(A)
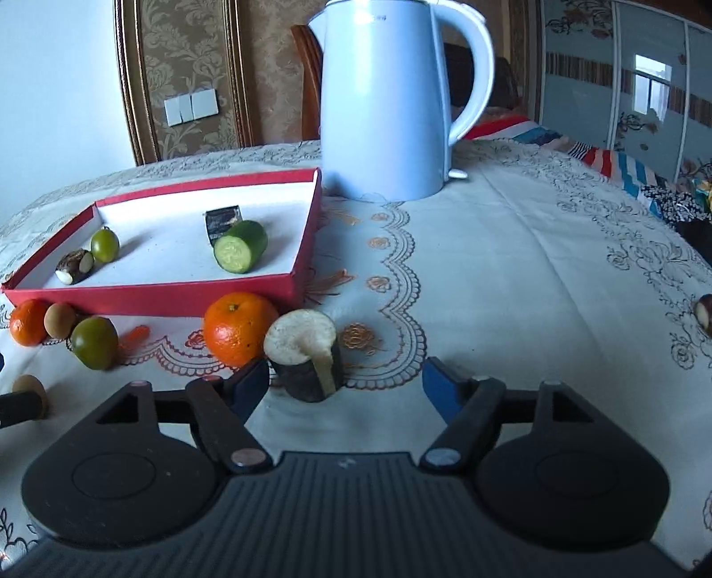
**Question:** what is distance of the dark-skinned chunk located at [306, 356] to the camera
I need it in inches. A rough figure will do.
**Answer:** That's 5 inches.

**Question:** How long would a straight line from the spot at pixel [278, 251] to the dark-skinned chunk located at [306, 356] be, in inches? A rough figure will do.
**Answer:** That's roughly 6 inches.

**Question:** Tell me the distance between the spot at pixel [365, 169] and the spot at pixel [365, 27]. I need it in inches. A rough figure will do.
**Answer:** About 6 inches.

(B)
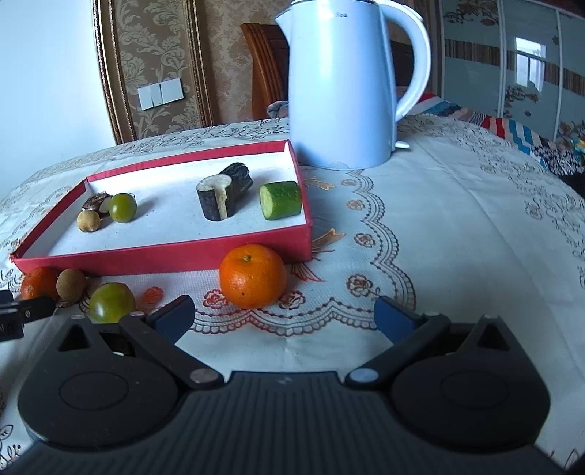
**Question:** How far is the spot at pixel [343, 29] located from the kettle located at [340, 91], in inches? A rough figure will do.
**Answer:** Roughly 3 inches.

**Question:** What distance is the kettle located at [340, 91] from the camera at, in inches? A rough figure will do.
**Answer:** That's 12 inches.

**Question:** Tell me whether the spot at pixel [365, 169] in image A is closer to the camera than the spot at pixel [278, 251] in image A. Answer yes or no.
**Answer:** no

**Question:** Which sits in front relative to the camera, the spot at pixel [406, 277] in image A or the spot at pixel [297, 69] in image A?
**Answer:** The spot at pixel [406, 277] in image A is the nearer one.

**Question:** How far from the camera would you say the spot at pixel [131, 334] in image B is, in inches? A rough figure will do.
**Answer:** Somewhere near 3 inches.

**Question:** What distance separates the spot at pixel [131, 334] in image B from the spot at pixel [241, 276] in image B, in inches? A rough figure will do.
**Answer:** Roughly 4 inches in a straight line.

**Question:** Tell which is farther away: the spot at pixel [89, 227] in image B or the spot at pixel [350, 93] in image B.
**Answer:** Probably the spot at pixel [350, 93] in image B.

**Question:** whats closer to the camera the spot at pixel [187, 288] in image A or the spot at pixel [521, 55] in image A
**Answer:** The spot at pixel [187, 288] in image A is the nearer one.

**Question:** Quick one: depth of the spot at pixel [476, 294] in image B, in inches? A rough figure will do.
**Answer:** 6 inches or so.

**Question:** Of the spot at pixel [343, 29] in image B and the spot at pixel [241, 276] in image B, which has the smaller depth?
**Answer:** The spot at pixel [241, 276] in image B, I think.

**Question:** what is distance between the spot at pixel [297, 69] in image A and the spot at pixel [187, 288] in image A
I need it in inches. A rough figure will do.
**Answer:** Around 48 inches.

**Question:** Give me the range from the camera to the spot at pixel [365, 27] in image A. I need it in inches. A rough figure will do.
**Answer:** About 10 inches.

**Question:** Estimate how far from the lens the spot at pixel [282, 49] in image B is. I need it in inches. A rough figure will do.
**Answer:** The depth is 42 inches.

